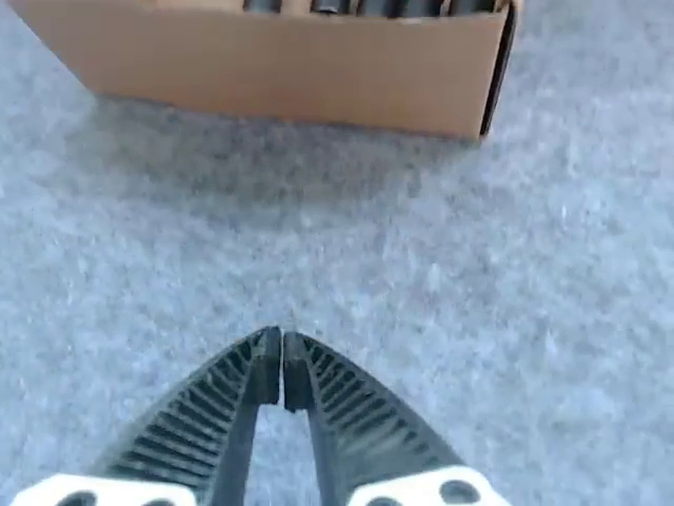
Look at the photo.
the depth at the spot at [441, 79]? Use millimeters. The z-distance from the camera to the spot at [441, 79] is 163 millimeters.
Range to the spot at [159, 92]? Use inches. The z-distance from the camera to the spot at [159, 92] is 8.1 inches.
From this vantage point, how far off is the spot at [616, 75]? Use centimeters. Measured from the camera, the spot at [616, 75] is 19.2 centimeters away.
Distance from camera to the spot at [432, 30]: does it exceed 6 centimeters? Yes.
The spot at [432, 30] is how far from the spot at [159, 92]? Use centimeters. The spot at [432, 30] lies at a distance from the spot at [159, 92] of about 12.3 centimeters.
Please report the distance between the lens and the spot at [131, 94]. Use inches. The spot at [131, 94] sits 8.4 inches from the camera.
